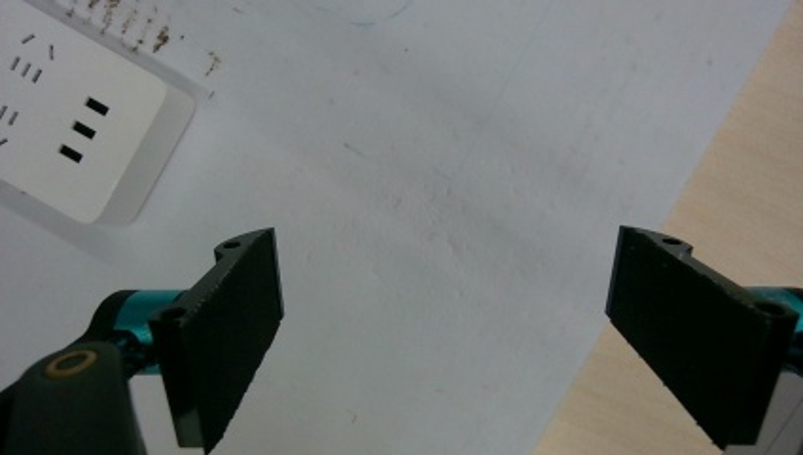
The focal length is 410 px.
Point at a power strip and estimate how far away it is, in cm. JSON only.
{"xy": [93, 116], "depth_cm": 21.2}
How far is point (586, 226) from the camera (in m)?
0.243
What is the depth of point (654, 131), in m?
0.243
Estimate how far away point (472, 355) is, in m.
0.243
